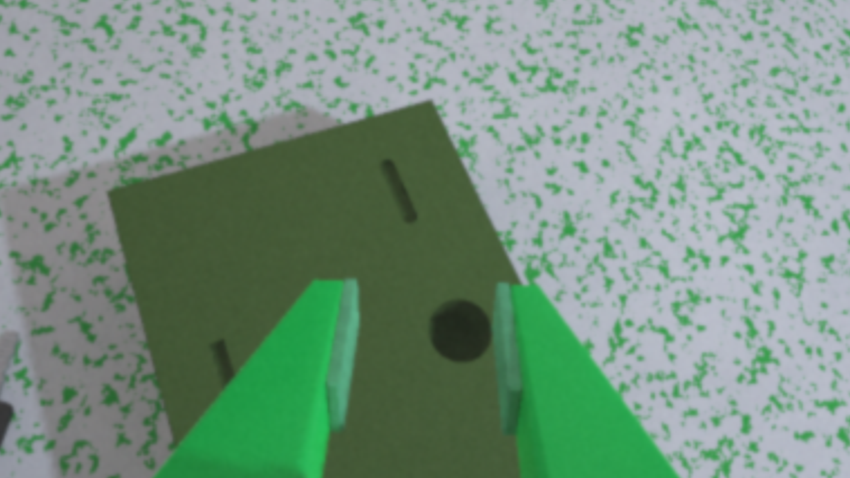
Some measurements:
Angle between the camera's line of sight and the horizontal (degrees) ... 66 deg
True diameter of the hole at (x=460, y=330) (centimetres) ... 2.2cm
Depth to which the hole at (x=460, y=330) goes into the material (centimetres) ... 1.8cm
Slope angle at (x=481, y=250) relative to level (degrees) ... 0 deg
